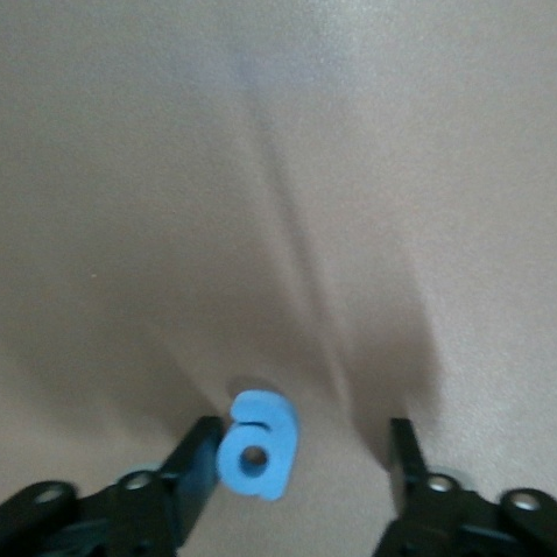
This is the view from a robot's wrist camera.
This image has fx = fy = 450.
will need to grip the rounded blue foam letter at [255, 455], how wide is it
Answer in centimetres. 2.3 centimetres
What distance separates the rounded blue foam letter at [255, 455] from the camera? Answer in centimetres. 15.2 centimetres
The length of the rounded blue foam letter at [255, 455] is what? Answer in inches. 1.4 inches
